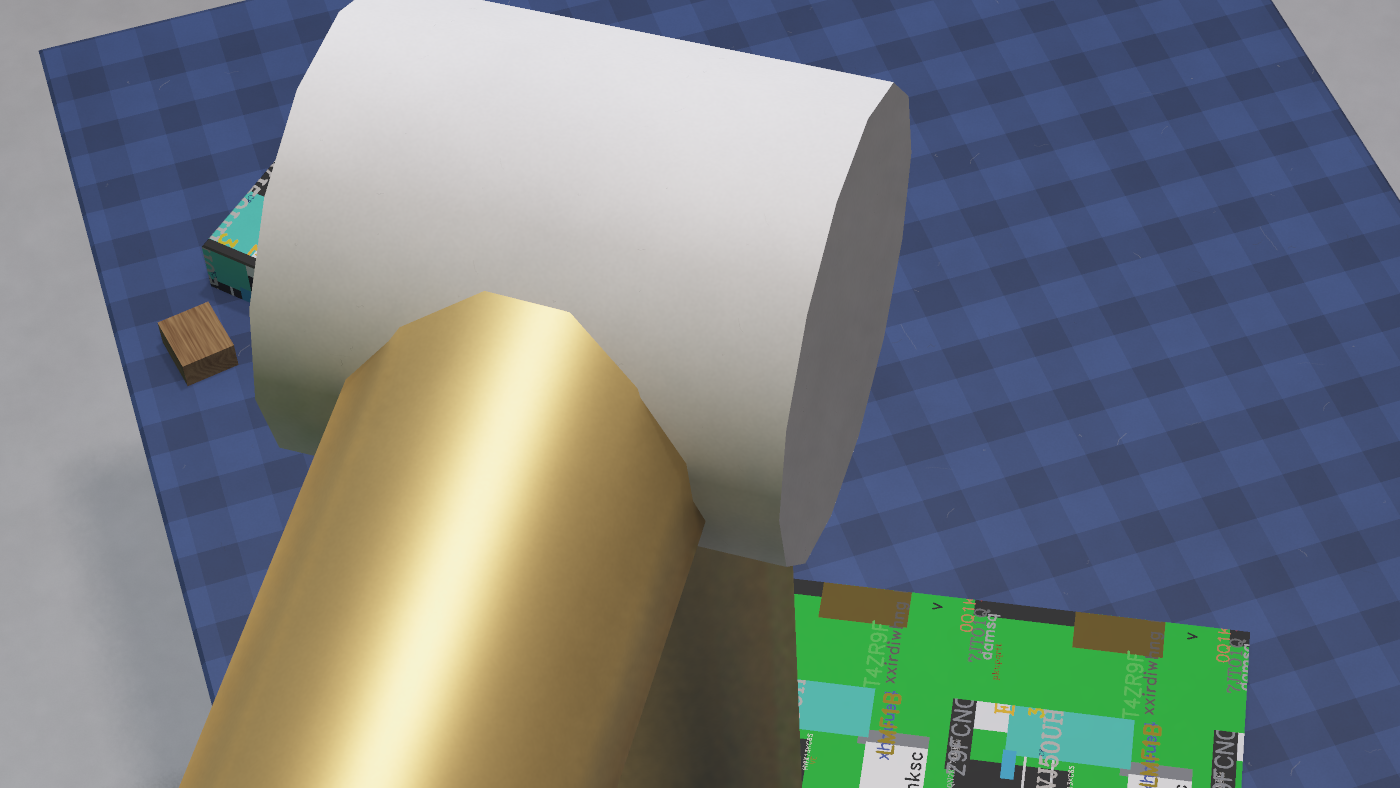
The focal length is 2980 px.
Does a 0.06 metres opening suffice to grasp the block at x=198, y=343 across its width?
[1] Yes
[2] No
[1]
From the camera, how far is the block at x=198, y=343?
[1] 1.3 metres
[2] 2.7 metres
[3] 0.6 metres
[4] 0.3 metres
[1]
